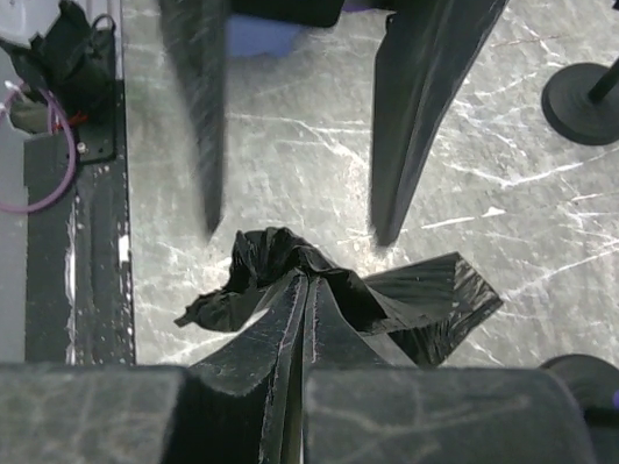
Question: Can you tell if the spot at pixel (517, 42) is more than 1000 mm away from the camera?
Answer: No.

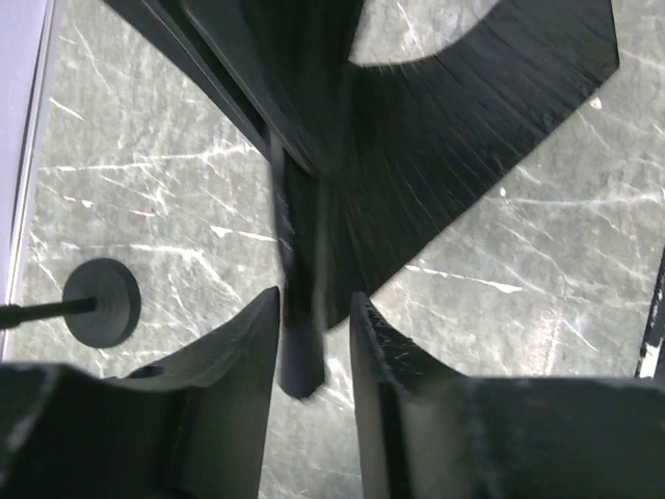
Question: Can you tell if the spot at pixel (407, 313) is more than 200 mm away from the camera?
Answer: Yes.

